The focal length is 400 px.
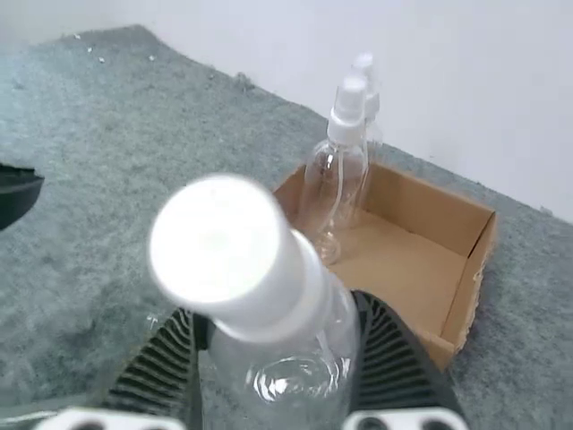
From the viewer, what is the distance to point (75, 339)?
27.0cm

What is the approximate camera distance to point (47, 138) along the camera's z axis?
1.441ft

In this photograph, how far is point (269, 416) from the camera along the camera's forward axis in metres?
0.115

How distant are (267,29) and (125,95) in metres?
0.215

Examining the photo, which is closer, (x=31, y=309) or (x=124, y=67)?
(x=31, y=309)

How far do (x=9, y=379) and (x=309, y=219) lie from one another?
10.14 inches

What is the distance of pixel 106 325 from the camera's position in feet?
0.924

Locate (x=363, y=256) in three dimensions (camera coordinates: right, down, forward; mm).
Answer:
(63, 37, 370)

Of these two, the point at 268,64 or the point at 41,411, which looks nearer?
the point at 41,411

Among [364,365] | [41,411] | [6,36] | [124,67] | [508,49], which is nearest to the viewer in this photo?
[364,365]

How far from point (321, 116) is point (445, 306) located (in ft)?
1.093

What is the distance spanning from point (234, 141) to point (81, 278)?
0.797ft

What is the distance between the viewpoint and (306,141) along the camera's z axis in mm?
516

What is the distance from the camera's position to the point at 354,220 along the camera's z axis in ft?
1.299

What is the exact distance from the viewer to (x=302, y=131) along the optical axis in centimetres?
53.4

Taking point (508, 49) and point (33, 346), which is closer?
point (33, 346)

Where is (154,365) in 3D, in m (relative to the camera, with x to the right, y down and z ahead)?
(-0.032, 0.034, 0.092)

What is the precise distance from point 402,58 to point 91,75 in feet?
1.386

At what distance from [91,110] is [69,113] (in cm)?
2.5

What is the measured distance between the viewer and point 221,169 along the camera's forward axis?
440mm

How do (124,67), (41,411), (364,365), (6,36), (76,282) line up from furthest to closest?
(6,36), (124,67), (76,282), (41,411), (364,365)

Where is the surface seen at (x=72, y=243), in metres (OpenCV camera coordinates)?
(-0.182, 0.022, 0.331)

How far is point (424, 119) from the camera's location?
1.670 ft
